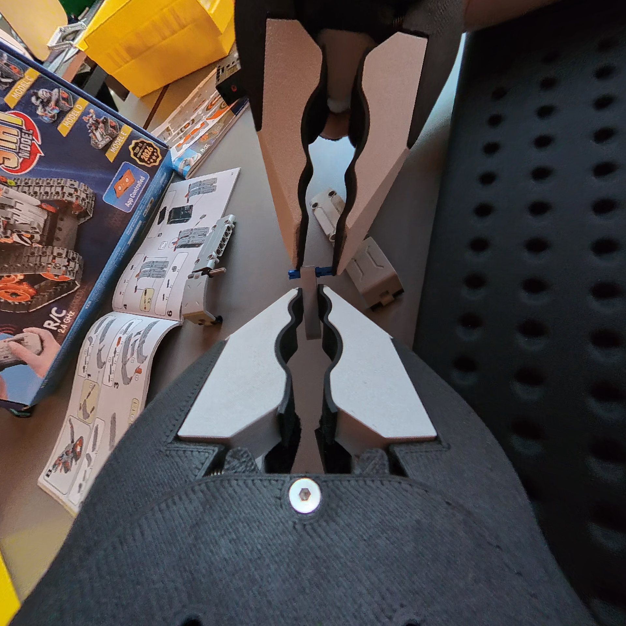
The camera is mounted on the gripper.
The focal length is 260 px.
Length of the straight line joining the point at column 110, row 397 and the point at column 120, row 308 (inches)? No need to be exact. ~4 in
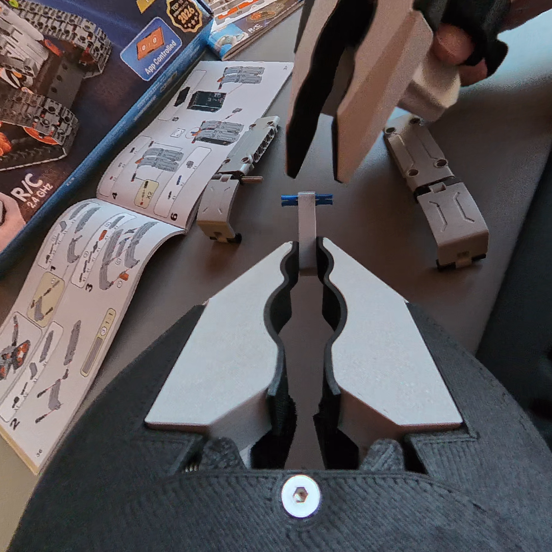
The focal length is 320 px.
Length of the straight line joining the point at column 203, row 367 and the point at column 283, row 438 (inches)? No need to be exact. ~4 in
